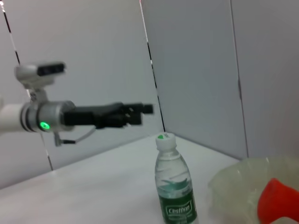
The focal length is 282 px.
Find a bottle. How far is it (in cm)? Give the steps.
Location: (175, 189)
Opposite edges: (155, 181), (190, 176)
Span in pixels = sqrt((190 - 155)^2 + (181 - 176)^2) = 35 px
Physical span ≈ 5.7 cm
Depth = focal length * physical span / span in pixels = 282 * 5.7 / 35 = 45.9 cm
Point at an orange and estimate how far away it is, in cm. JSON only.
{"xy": [281, 203], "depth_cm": 43.5}
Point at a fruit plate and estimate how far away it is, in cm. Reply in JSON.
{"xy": [229, 184], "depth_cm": 54.4}
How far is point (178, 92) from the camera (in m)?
0.880
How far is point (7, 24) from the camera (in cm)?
77.4
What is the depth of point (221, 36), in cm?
64.8
